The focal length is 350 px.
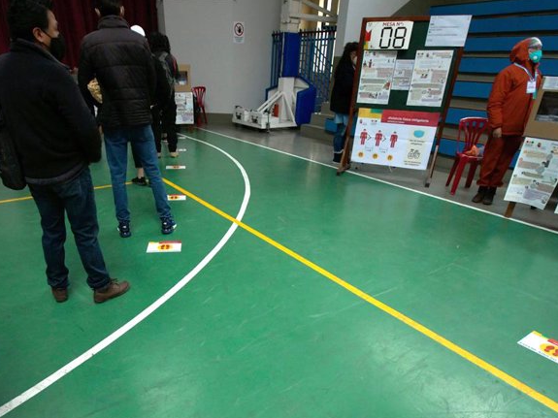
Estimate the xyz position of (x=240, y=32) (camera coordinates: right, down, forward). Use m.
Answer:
(-0.96, -4.45, 8.81)

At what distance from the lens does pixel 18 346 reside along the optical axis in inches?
78.1

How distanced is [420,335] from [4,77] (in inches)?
102

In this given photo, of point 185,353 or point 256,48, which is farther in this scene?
point 256,48

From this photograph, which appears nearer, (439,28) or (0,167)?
(0,167)

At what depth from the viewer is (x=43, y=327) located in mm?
2122

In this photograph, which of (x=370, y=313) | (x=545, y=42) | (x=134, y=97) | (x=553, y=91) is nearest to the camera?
(x=370, y=313)

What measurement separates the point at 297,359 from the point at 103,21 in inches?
104

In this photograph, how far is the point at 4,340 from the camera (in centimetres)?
202

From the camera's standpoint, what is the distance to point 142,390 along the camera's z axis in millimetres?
1732

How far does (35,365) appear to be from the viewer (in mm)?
1868

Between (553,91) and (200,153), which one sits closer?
(553,91)

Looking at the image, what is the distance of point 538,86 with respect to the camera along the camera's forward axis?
3800 millimetres

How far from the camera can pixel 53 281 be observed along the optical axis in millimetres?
2283

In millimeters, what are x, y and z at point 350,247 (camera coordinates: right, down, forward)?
(657, 352, 3137)

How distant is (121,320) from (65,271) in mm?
507

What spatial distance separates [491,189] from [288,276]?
3220 millimetres

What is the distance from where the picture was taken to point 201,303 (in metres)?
2.35

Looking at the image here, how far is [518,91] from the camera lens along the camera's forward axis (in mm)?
3750

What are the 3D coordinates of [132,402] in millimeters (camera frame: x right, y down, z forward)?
(-677, 902, 1672)

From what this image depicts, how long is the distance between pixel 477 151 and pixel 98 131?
4542mm

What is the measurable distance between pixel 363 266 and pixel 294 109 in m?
7.12

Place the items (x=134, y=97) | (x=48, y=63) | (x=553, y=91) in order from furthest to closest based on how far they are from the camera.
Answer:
(x=553, y=91) → (x=134, y=97) → (x=48, y=63)
